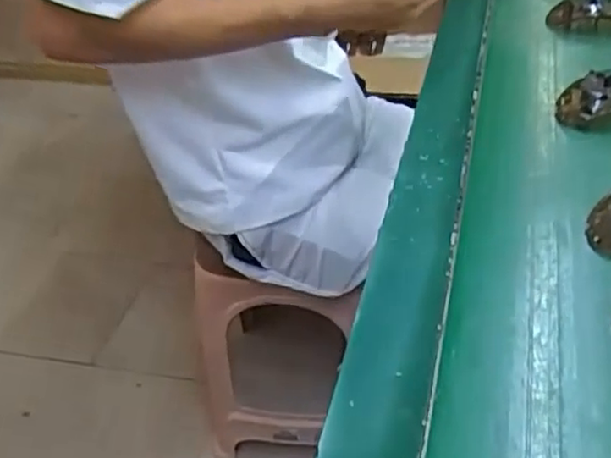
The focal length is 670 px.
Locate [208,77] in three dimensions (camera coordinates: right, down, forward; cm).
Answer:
(-10.4, -16.4, 73.6)

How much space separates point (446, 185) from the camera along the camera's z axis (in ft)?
1.689

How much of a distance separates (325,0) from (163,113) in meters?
0.253

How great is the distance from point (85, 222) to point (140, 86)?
1147 millimetres

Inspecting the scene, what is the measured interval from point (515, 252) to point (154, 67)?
44.7cm

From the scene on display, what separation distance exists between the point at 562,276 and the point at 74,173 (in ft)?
5.811

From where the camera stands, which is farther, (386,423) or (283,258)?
(283,258)

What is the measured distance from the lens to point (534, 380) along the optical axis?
37.3cm

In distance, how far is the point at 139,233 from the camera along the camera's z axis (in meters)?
1.767

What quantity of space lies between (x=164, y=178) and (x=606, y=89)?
1.687 feet

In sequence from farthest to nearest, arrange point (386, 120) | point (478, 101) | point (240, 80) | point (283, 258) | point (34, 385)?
point (34, 385) > point (386, 120) > point (283, 258) > point (240, 80) > point (478, 101)

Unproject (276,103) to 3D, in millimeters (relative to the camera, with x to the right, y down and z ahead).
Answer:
(-33, -144, 777)

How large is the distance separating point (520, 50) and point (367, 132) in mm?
334

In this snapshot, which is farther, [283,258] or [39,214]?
[39,214]

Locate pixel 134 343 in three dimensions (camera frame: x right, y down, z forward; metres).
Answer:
(-0.361, 0.243, 1.485)

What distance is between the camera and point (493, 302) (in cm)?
43.4

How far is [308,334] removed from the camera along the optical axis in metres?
1.417

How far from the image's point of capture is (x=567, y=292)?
42.0 cm

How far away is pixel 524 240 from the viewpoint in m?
0.486

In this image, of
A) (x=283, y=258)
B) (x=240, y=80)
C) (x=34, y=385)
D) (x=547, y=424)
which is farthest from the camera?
(x=34, y=385)

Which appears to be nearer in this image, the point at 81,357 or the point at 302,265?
the point at 302,265

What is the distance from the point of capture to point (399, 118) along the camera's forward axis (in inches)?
39.72

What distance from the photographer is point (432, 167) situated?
53.5 centimetres
